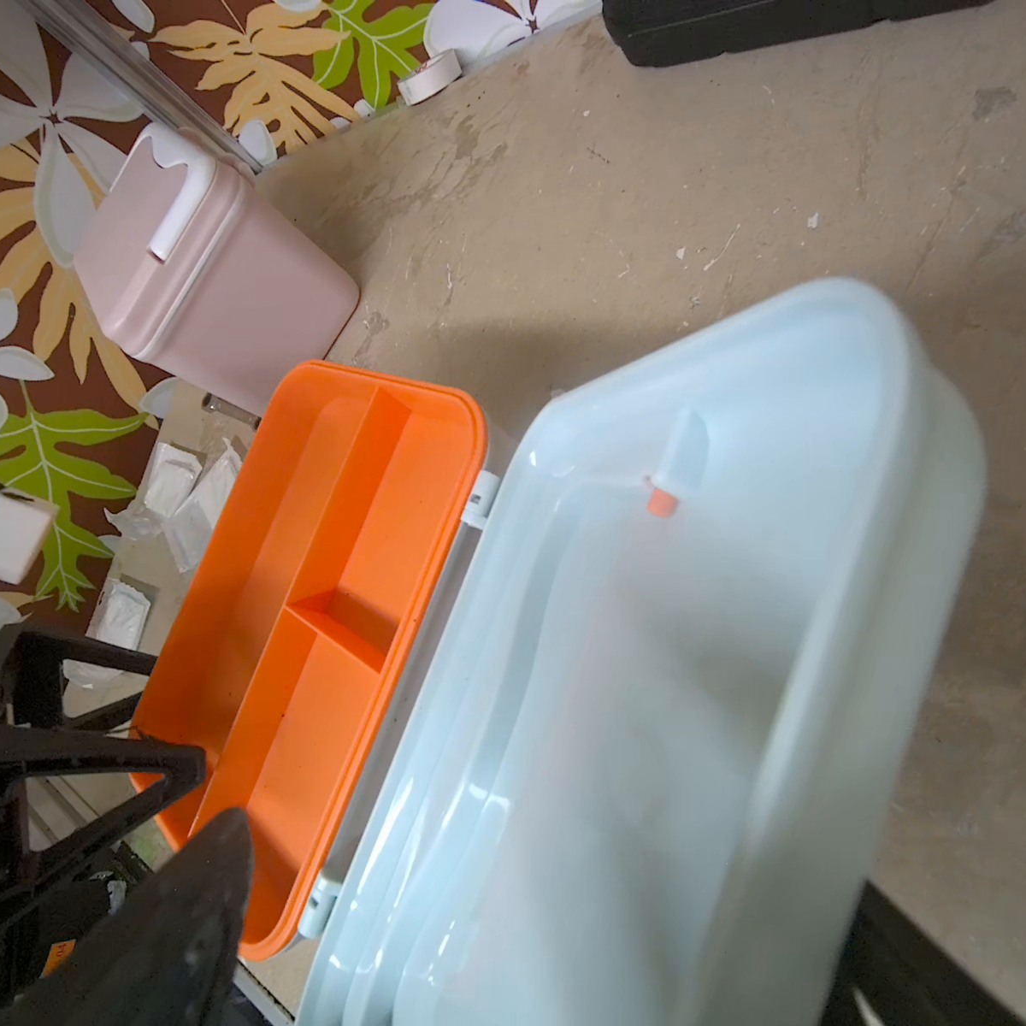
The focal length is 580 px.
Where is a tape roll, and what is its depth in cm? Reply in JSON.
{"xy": [442, 69], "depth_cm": 55.7}
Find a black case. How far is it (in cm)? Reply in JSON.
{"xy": [675, 40], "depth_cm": 37.8}
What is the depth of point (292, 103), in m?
0.700
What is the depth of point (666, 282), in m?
0.352
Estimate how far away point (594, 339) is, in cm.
37.1
